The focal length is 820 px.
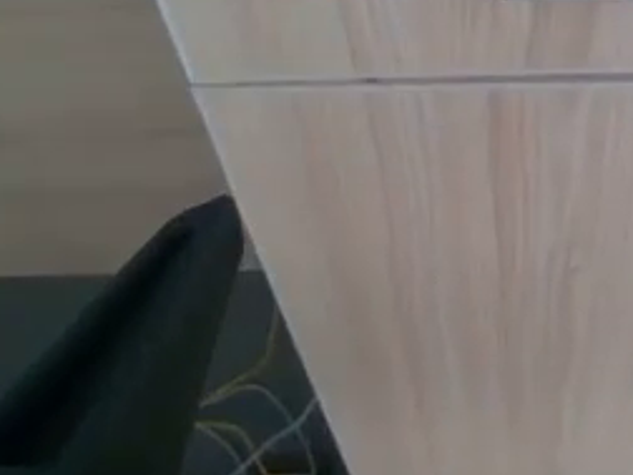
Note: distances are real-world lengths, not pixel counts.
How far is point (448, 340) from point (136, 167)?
2.446ft

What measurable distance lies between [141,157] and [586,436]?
76.5cm

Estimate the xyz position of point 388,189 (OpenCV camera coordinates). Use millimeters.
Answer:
(46, -29, 514)

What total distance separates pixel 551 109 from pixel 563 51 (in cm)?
4.1

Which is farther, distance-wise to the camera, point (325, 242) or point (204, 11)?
point (325, 242)

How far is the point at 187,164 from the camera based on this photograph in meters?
1.26

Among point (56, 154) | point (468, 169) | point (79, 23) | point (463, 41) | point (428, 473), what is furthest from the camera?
point (56, 154)

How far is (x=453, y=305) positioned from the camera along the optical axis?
24.11 inches

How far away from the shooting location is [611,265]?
550mm

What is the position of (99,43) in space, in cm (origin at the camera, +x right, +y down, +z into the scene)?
(-25.9, -23.9, 110.2)

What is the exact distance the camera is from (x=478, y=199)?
0.51 metres

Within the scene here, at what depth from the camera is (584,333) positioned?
62.4cm

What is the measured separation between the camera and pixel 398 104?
0.45 m

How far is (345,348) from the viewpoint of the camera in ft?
2.23

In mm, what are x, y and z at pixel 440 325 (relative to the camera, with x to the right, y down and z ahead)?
(98, 69, 637)

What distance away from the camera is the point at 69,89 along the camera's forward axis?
1.17 metres

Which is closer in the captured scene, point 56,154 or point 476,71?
point 476,71

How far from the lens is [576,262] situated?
0.55 meters

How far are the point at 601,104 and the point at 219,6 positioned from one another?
0.20 meters

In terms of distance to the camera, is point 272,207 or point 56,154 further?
point 56,154

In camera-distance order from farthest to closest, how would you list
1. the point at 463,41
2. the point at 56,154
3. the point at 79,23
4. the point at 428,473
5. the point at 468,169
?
the point at 56,154 → the point at 79,23 → the point at 428,473 → the point at 468,169 → the point at 463,41

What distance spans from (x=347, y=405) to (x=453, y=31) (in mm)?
442

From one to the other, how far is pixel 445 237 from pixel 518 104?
129 mm
